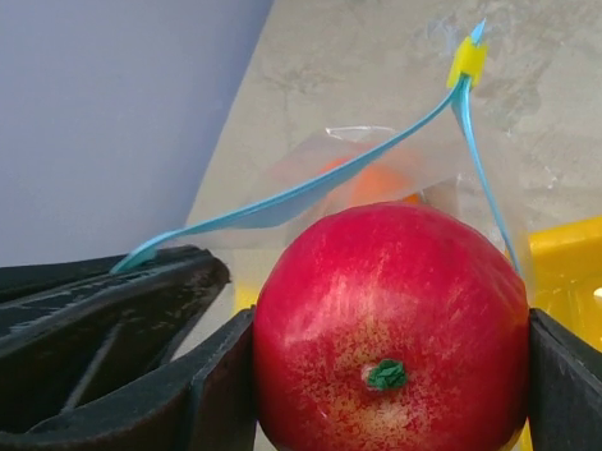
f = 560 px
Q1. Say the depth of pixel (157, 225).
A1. Depth: 0.597 meters.

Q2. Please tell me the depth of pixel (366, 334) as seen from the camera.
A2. It's 0.113 meters away.

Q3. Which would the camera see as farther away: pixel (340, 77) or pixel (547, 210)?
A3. I'd go with pixel (340, 77).

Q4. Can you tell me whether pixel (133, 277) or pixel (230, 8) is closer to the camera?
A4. Pixel (133, 277) is the nearer one.

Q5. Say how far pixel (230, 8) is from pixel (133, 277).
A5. roughly 0.451 meters

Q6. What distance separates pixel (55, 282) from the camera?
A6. I'd say 0.155 meters.

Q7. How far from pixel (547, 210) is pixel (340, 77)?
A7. It comes to 0.218 meters.

